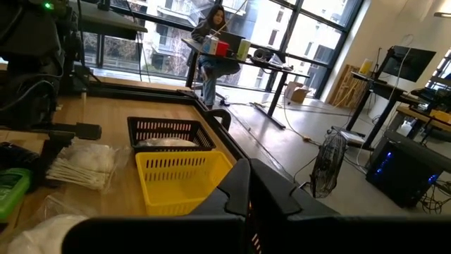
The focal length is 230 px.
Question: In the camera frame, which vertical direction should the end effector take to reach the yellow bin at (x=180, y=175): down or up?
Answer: down

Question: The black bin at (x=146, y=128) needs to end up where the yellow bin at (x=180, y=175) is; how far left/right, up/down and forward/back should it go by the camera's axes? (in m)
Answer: right by 0.089 / down by 0.082 / back by 0.076

